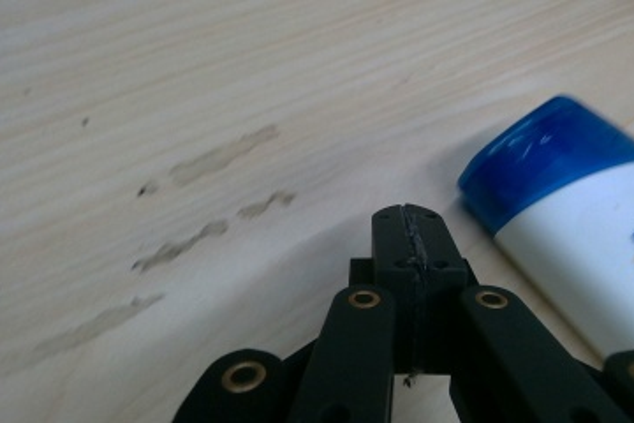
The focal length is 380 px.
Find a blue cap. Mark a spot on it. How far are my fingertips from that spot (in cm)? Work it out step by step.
Where the fingertips would meet: at (402, 237), depth ~ 11.4 cm
Blue cap: at (562, 145), depth ~ 11.6 cm
Ahead = object depth - fingertip depth = 11.6 - 11.4 = 0.2 cm
Right of the fingertips ~ 4.9 cm
Down from the fingertips ~ -2.8 cm
Distance = sqrt(ahead**2 + right**2 + down**2) = sqrt(0.2**2 + 4.9**2 + (-2.8)**2) = 5.6 cm
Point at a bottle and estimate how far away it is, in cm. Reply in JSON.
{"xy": [611, 230], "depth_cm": 10.7}
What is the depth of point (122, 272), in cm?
11.6
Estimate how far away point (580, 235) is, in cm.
10.9
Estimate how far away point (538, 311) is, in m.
0.121
